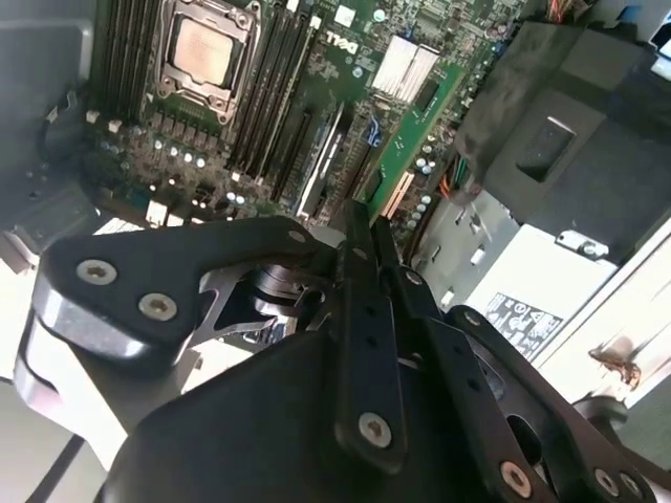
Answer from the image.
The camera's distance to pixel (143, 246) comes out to 8.5 centimetres.
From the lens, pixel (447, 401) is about 8.2 centimetres away.
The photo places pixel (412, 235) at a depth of 40.5 centimetres.
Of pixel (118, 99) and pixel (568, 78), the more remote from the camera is pixel (118, 99).
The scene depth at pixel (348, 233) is 13.4 centimetres.
